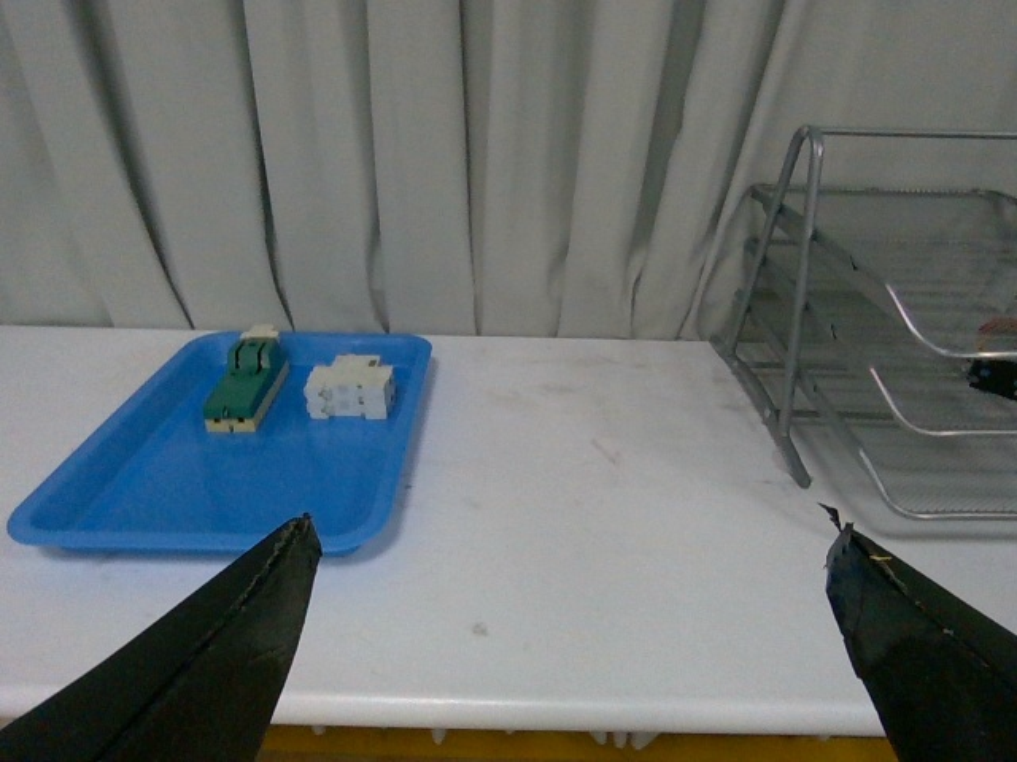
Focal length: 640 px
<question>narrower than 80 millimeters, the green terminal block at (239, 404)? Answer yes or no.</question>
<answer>yes</answer>
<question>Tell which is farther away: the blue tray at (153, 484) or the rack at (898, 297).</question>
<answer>The blue tray is further.</answer>
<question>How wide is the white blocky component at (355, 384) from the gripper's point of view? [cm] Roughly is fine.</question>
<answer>That'd be about 8 centimeters.</answer>
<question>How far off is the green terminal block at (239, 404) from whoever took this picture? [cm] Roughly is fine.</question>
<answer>Around 57 centimeters.</answer>
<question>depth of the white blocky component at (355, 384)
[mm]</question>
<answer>The camera is 579 millimeters from the white blocky component at (355, 384).</answer>
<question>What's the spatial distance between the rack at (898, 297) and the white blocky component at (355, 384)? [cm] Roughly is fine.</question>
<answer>Roughly 43 centimeters.</answer>
